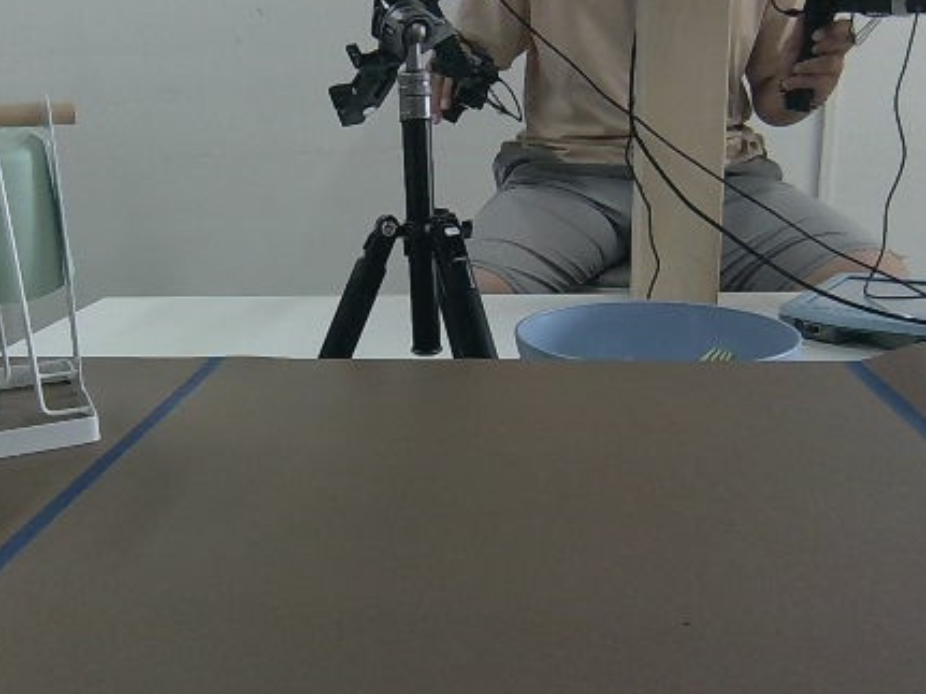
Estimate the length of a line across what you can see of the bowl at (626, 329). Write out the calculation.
True size ≈ 19.7 cm
Edge pixels: (516, 330), (798, 330)
Size in the image = 798 - 516 = 282 px
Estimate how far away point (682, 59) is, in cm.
113.9
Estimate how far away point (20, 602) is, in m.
0.364
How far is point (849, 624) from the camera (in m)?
0.326
